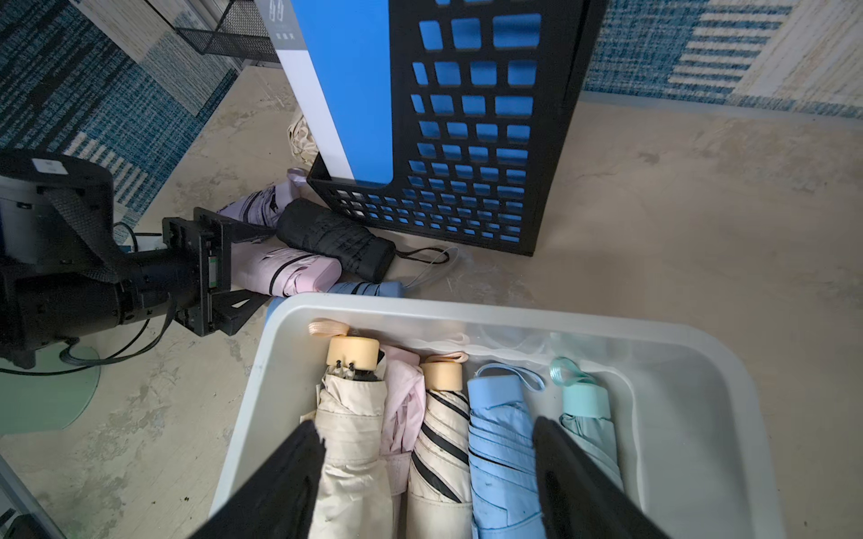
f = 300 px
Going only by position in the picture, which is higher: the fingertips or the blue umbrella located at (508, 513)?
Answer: the fingertips
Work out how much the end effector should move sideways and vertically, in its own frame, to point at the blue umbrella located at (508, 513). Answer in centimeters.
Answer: 5.9 cm right / 16.4 cm down
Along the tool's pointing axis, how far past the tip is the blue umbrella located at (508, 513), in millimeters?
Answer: 62 mm
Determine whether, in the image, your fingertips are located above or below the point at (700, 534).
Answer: above
